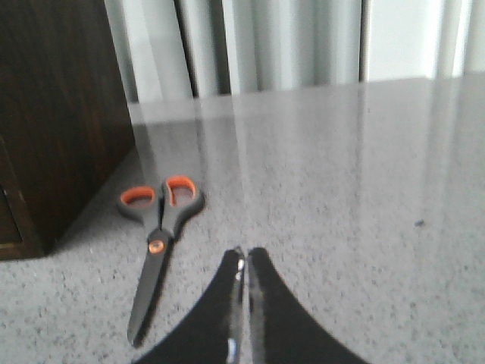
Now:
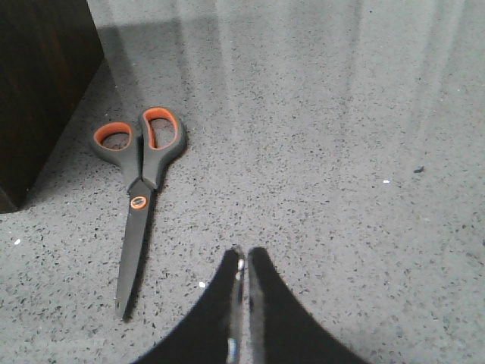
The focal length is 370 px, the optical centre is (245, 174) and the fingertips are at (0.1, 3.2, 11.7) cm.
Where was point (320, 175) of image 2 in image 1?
[327, 227]
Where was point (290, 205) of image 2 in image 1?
[298, 251]
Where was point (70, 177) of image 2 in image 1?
[95, 231]
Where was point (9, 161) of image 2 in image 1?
[45, 210]
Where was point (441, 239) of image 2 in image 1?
[445, 278]
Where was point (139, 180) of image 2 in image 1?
[158, 230]
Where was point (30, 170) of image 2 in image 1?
[61, 223]
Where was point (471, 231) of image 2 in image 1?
[474, 272]
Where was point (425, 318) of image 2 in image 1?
[433, 345]
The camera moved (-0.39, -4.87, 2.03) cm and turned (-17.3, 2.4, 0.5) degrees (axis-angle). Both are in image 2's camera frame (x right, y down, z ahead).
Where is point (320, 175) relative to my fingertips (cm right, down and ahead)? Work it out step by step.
In image 1: (327, 227)
Lens distortion: small
Corrected for the turn = (327, 227) rotated by (17.3, -2.4, -0.5) degrees = (311, 114)
Parallax in y = 114 - 175 = -61 px
Pixels from centre = 114 - 174 = -60 px
Depth = (focal length * move down - pixels from centre * move ahead) / parallax = (370 * (-4.87) - (-60) * 2.03) / (-61) = (-1801.9 - (-121.8)) / (-61) = -1680.1 / (-61) = 27.5 cm
Right of the camera = (x - centre x) * depth / focal length = (320 - 245) * 27.5 / 370 = 5.6 cm
Down from the camera = (y - centre y) * depth / focal length = (175 - 174) * 27.5 / 370 = 0.1 cm
From the fingertips = (right, down, depth) - fingertips = (5.6, 0.1, 27.5) - (0.1, 3.2, 11.7) = (5.5, -3.1, 15.8) cm
Between the fingers? no
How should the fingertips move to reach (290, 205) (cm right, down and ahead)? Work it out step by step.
In image 1: (298, 251)
Lens distortion: small
Corrected for the turn = (298, 251) rotated by (17.3, -2.4, -0.5) degrees = (282, 138)
Parallax in y = 138 - 205 = -67 px
Pixels from centre = 138 - 174 = -36 px
Depth = (focal length * move down - pixels from centre * move ahead) / parallax = (370 * (-4.87) - (-36) * 2.03) / (-67) = (-1801.9 - (-73.08)) / (-67) = -1728.82 / (-67) = 25.8 cm
Right of the camera = (x - centre x) * depth / focal length = (290 - 245) * 25.8 / 370 = 3.1 cm
Down from the camera = (y - centre y) * depth / focal length = (205 - 174) * 25.8 / 370 = 2.2 cm
From the fingertips = (right, down, depth) - fingertips = (3.1, 2.2, 25.8) - (0.1, 3.2, 11.7) = (3.0, -1.0, 14.1) cm
Between the fingers? no
